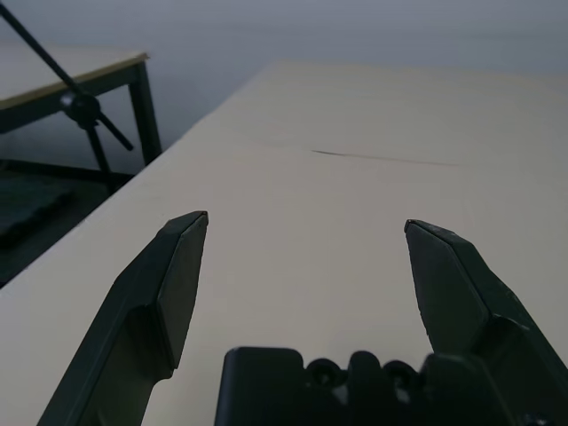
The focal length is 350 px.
The range from the camera to the spot at <493, 319> is 7.8 centimetres.
Relative to the camera, the spot at <542, 112> sits at a depth of 54.8 centimetres.
The range from the camera to the spot at <381, 150> is 44.7 centimetres.
The image puts the spot at <205, 279> at a depth of 25.8 centimetres.
